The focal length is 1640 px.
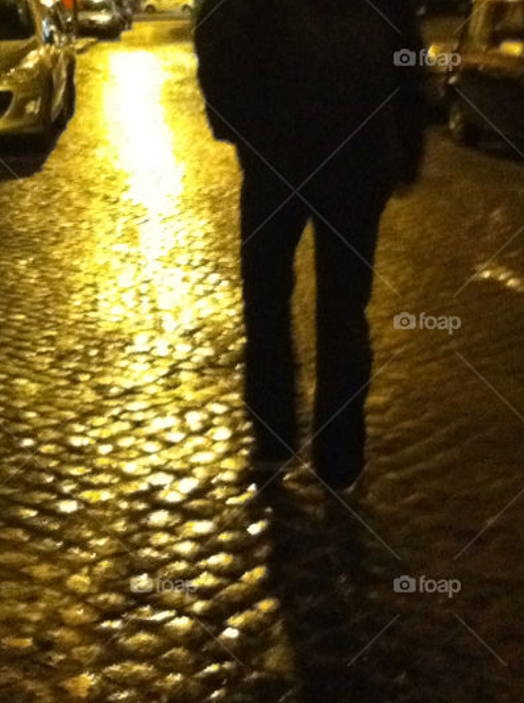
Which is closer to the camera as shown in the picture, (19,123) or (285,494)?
(285,494)

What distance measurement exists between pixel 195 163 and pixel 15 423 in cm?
902

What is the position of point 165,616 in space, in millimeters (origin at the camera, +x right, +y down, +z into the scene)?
(-259, 702, 4411)

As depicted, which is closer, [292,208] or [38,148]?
[292,208]

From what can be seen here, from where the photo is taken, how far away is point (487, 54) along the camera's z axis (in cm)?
1448

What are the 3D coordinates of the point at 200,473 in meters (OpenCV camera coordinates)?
(-0.21, 0.41, 5.61)

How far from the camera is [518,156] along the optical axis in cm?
1437

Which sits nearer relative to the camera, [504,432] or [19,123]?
[504,432]

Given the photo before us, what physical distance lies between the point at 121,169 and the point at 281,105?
9.97 metres

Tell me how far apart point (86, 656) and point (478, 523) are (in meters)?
1.44

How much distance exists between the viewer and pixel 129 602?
4512 millimetres

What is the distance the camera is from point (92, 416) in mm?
6342

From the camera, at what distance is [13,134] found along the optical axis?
15259mm

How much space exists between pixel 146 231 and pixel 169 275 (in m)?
1.74

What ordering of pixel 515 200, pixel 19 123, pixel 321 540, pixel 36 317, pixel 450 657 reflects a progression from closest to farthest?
pixel 450 657 < pixel 321 540 < pixel 36 317 < pixel 515 200 < pixel 19 123

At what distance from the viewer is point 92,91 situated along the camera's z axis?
26801mm

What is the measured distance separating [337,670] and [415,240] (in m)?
6.23

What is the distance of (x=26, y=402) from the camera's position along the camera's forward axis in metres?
6.59

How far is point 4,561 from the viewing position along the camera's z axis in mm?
4826

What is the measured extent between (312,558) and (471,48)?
431 inches

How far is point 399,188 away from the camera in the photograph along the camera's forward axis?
5.03 m

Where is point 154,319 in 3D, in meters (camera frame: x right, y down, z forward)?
(-0.53, -0.16, 8.10)

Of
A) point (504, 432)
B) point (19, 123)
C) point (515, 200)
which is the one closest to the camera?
point (504, 432)
